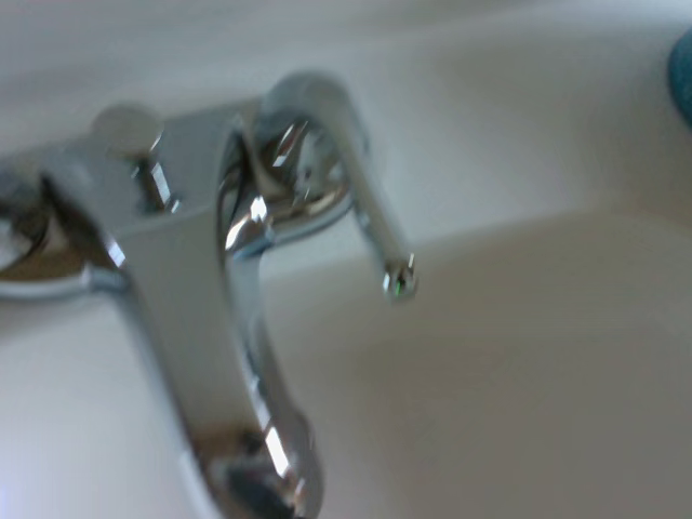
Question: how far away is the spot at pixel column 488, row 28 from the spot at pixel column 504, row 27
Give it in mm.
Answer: About 6mm apart.

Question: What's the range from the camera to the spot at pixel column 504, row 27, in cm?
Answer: Roughly 23.7cm.

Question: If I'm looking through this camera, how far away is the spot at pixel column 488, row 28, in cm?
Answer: 23.6cm, roughly.

